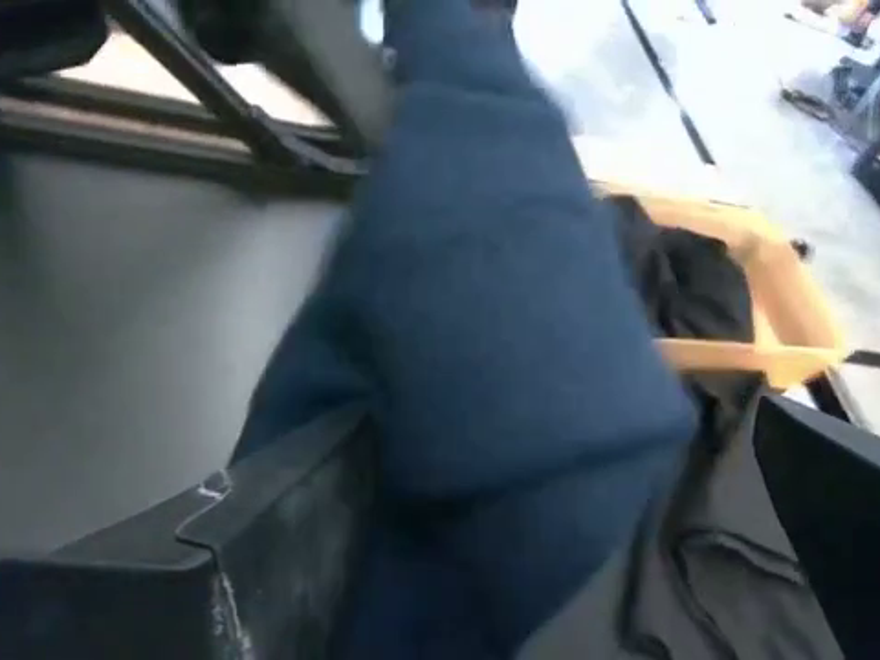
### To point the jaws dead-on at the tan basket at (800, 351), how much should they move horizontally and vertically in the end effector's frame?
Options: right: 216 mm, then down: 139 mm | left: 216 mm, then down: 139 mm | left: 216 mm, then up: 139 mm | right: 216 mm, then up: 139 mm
right: 216 mm, then down: 139 mm

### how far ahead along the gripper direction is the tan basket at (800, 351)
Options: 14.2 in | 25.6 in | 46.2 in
14.2 in

